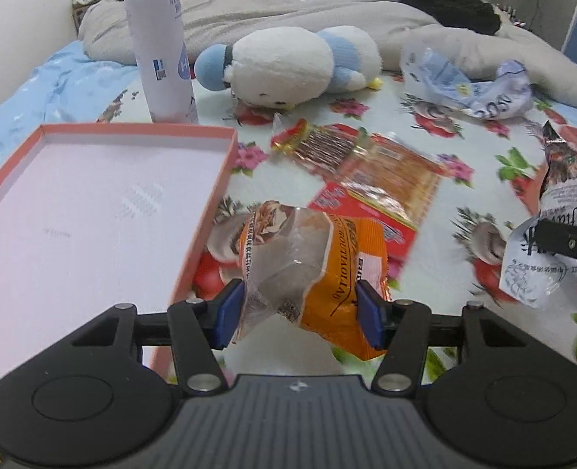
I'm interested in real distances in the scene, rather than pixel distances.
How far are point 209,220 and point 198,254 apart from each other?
34 millimetres

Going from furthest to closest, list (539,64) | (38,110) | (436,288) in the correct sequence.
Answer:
(539,64), (38,110), (436,288)

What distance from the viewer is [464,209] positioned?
0.315 metres

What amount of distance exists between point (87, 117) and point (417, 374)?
20.36 inches

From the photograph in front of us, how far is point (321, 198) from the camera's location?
0.308 meters

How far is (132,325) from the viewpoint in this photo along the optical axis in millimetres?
83

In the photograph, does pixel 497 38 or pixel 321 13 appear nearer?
pixel 321 13

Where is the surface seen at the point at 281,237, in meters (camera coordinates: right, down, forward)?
(-0.003, 0.001, 0.148)

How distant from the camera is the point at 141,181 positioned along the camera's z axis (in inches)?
12.48

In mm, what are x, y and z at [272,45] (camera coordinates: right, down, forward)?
(-20, -219, 328)

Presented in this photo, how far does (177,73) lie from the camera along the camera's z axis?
303 mm

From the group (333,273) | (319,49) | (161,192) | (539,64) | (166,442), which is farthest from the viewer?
(539,64)

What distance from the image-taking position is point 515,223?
30.7 cm

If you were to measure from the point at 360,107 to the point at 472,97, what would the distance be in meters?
0.208

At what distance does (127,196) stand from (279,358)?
220mm

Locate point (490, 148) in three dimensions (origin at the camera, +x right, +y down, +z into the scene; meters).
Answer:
(0.291, -0.119, 0.388)

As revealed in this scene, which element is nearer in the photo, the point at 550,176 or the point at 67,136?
the point at 550,176

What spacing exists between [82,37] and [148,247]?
2.743 feet

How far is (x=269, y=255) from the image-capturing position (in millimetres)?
146

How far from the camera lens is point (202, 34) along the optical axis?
0.464m

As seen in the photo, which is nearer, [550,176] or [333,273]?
[333,273]

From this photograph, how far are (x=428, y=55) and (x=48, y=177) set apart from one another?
61.4 centimetres

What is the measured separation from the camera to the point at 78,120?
39.4cm
